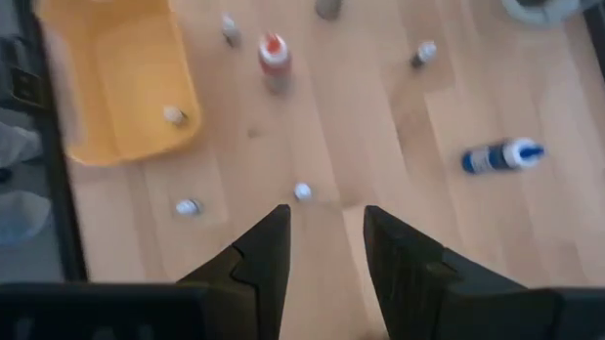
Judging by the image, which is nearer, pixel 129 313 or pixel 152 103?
pixel 129 313

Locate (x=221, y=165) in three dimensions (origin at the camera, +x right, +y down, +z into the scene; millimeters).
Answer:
(-103, -6, 402)

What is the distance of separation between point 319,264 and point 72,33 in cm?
40.6

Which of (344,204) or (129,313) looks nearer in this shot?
(129,313)

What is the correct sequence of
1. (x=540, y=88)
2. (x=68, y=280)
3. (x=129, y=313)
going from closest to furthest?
(x=129, y=313), (x=68, y=280), (x=540, y=88)

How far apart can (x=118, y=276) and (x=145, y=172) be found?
13.3 centimetres

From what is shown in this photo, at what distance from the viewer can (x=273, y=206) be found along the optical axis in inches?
15.66

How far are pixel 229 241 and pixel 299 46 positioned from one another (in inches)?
10.53

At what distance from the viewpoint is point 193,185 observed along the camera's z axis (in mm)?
399

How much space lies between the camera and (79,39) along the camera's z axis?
38.5cm

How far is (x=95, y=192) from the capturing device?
0.397 metres

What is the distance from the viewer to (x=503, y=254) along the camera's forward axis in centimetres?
39.8

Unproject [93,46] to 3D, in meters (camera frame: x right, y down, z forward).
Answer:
(-0.271, -0.160, 0.407)

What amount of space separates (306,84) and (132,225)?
0.283 meters

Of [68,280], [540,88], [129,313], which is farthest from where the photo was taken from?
[540,88]

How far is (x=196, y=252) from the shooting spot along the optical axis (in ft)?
1.284

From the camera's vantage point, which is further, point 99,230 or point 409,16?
point 409,16

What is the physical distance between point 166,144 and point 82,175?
114 mm

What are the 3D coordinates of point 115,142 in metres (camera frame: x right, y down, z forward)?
(-0.236, -0.035, 0.397)

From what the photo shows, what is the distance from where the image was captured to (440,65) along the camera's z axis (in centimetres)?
41.9

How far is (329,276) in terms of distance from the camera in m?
0.391

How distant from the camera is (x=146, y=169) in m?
0.400

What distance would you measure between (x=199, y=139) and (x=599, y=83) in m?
0.530
